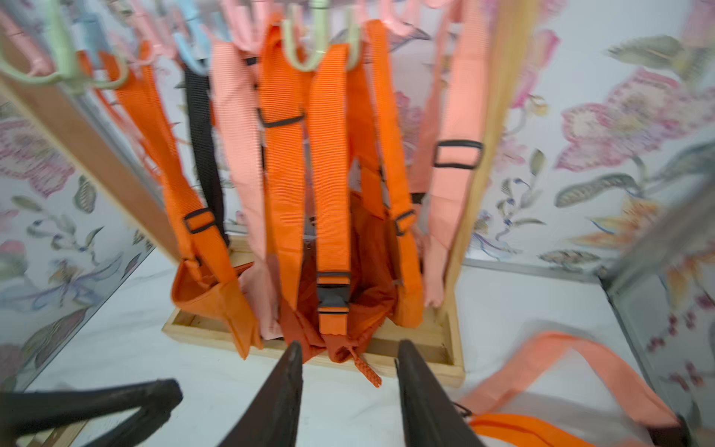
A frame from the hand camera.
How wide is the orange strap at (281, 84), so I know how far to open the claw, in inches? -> 1.5 inches
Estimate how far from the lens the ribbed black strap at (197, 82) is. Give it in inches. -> 9.9 inches
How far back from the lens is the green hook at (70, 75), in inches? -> 8.4 inches
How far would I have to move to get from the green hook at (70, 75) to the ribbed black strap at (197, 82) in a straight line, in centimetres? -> 9.5 centimetres
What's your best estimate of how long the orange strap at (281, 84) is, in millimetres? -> 290 millimetres
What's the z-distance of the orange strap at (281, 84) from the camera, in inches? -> 8.5 inches
